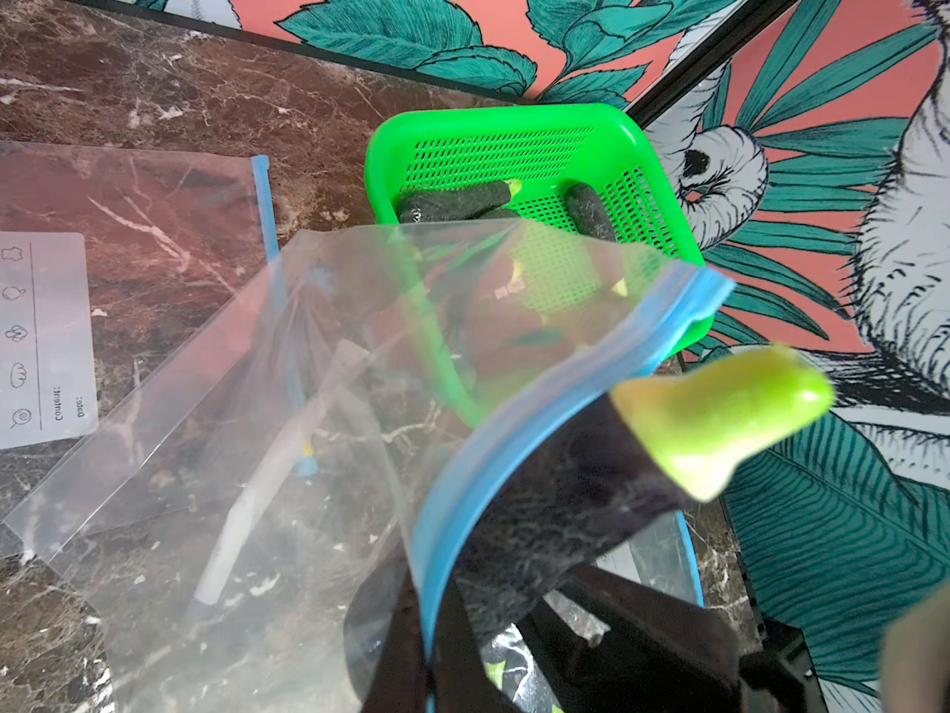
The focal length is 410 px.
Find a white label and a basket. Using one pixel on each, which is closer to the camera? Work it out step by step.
White label: at (36, 264), depth ≈ 28.5 cm
Basket: at (563, 145), depth ≈ 46.3 cm
Compare the depths: 28.5 < 46.3
Closer: white label
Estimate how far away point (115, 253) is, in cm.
30.7
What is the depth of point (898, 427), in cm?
44.3
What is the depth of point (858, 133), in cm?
46.1
